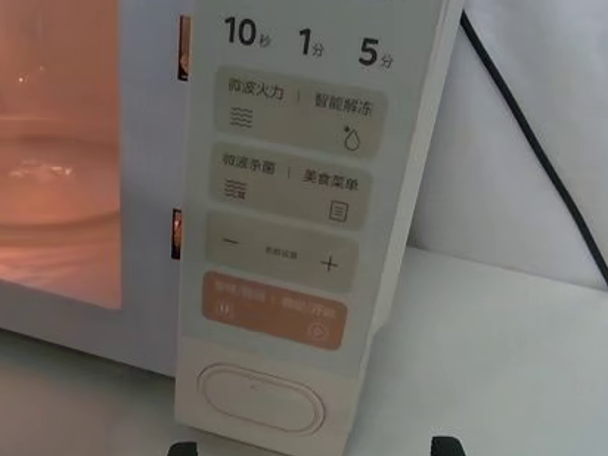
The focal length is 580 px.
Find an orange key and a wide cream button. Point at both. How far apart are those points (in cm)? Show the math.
Orange key: at (275, 312), depth: about 23.3 cm
Wide cream button: at (260, 400), depth: about 25.5 cm
Offset in the image plane: about 4.1 cm
Depth offset = 25.5 - 23.3 = 2.2 cm
Straight-line distance = sqrt(offset in the image plane^2 + depth offset^2) = sqrt(4.1^2 + 2.2^2) = 4.7 cm
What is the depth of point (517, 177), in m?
0.478
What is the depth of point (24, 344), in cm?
33.6
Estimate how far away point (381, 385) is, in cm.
34.3
